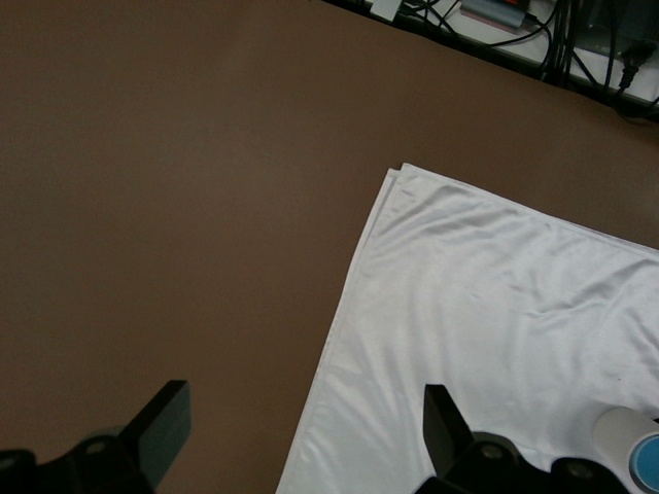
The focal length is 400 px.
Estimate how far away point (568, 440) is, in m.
0.614
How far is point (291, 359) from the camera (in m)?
0.640
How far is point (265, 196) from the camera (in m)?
0.636
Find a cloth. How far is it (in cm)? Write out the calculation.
Position in the image: (513, 306)
Edge pixels: (332, 325), (600, 412)
Size in pixels = √((600 − 332)² + (412 − 325)²) = 282 px
Physical size ≈ 43.5 cm
Depth = focal length × physical size / size in pixels = 400 × 43.5 / 282 = 61.7 cm
